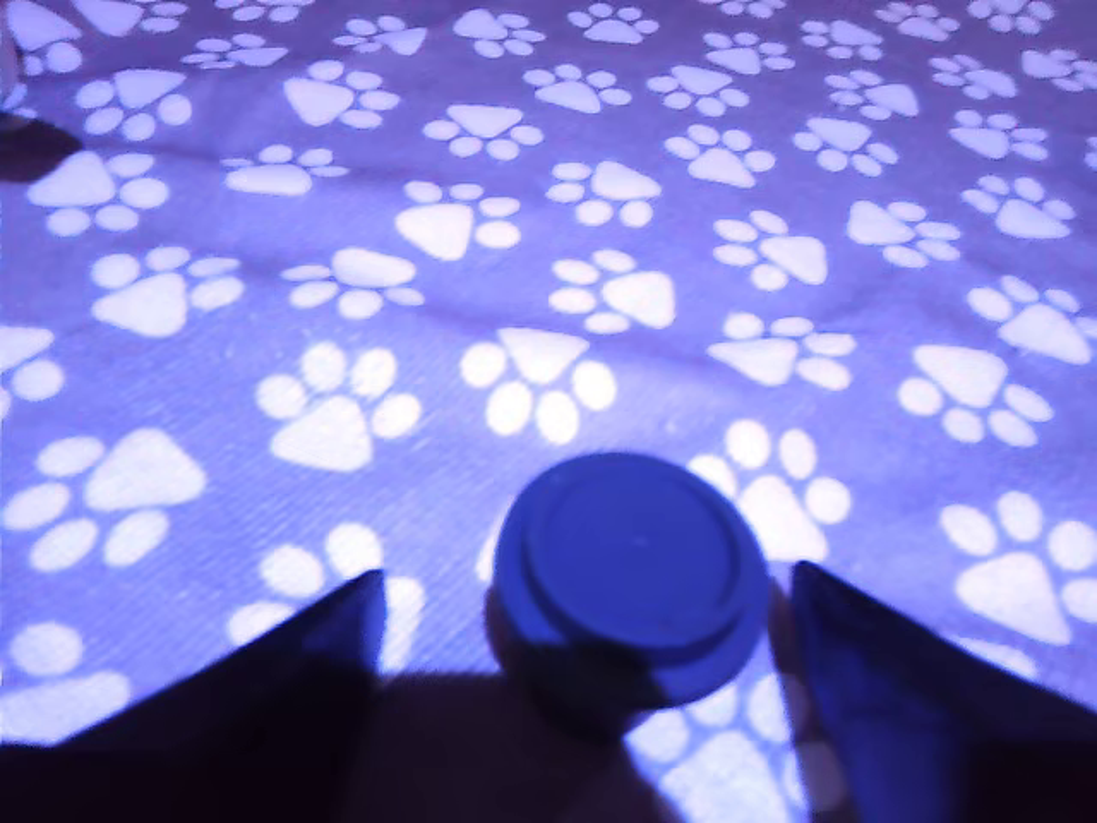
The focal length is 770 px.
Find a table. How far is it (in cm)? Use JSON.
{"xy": [515, 256], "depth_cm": 19.6}
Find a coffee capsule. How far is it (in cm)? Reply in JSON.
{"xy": [628, 573], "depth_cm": 9.7}
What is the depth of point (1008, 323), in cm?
19.7
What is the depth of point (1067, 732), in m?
0.07
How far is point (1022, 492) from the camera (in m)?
0.16
